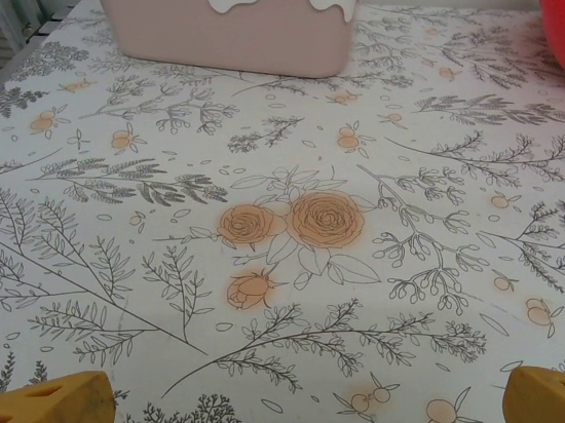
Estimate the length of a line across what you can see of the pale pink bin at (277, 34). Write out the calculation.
Actual size ≈ 17.4 cm
Edges: (114, 35), (351, 35)
Size in pixels = 351 - 114 = 237 px
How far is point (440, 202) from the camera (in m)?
0.220
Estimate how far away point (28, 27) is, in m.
0.402
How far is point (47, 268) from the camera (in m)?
0.189
